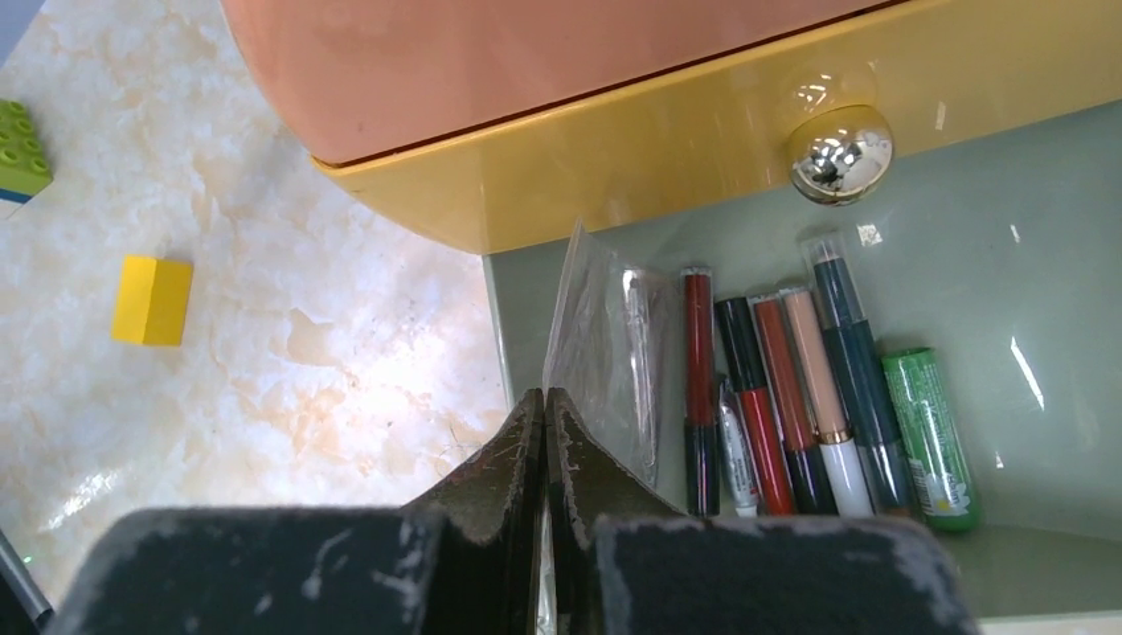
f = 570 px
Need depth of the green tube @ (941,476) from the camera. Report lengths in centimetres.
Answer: Approx. 21.2 cm
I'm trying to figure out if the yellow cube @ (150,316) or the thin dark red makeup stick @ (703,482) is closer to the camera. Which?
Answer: The thin dark red makeup stick
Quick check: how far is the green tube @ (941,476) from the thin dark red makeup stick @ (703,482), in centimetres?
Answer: Approx. 8.8 cm
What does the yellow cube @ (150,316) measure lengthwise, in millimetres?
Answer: Approx. 48 mm
